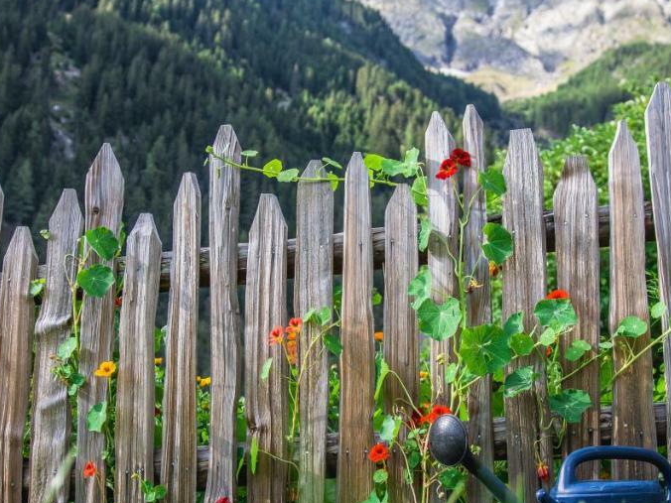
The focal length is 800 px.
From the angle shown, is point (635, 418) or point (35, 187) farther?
point (35, 187)

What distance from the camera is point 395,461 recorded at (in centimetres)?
238

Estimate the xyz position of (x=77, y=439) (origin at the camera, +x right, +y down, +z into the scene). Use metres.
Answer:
(-0.84, 0.62, 2.61)

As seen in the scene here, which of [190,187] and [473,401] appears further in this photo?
[190,187]

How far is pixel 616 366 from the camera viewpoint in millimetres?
2311

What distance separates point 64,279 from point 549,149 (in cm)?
496

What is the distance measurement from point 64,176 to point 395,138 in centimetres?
2116

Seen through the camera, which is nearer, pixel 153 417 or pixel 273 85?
pixel 153 417

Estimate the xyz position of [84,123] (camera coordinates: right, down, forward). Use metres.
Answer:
(-15.14, -7.68, 49.35)

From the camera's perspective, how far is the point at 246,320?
257 cm

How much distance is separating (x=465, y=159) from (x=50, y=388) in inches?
61.1

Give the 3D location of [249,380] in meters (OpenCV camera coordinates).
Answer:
(-0.27, 0.41, 2.52)

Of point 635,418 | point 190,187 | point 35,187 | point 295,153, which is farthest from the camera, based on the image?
point 295,153

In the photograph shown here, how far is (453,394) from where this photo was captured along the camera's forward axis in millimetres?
2373

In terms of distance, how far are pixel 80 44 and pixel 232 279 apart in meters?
60.0

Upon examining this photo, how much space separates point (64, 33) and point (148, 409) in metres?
60.7

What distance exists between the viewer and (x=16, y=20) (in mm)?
55439

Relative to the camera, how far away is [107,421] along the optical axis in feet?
8.65

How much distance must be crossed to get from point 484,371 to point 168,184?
36.1m

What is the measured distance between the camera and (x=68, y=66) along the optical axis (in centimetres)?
5596

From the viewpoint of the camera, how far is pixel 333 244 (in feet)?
8.46

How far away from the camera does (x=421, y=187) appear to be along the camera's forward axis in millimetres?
2533

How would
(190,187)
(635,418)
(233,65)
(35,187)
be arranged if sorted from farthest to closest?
(233,65) → (35,187) → (190,187) → (635,418)
